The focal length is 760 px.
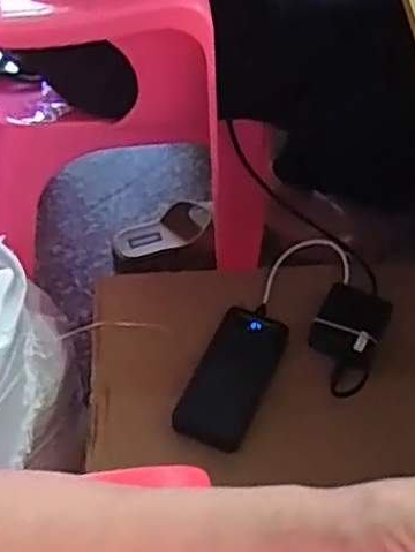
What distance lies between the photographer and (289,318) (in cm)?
85.1

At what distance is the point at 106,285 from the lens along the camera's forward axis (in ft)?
2.995

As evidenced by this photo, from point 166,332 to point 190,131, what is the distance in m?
0.222

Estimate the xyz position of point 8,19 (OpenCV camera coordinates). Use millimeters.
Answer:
(-181, -236, 727)

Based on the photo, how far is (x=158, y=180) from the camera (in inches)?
49.82

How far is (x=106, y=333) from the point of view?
0.855 meters

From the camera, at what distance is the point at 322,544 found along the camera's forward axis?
0.284m

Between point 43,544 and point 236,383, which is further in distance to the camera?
point 236,383

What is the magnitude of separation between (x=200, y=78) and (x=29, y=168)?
0.239m

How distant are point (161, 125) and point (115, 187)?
15.88 inches

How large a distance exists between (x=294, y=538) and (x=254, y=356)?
54.3cm

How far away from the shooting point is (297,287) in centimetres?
87.3

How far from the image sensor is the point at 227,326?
2.768ft

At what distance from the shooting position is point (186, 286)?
0.896 m

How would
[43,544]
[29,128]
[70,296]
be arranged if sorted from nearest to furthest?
[43,544] → [29,128] → [70,296]

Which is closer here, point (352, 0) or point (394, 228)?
point (352, 0)

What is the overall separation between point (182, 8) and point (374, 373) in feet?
1.334

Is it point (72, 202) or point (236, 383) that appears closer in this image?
point (236, 383)

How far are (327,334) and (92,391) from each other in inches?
10.18

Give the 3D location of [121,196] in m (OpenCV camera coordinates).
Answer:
(-0.135, -0.125, 1.231)

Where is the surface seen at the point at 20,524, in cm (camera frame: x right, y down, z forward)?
(-7.7, 10.3, 32.0)

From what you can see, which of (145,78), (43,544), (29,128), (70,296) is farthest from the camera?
(70,296)

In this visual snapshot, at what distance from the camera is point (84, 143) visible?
0.867 metres
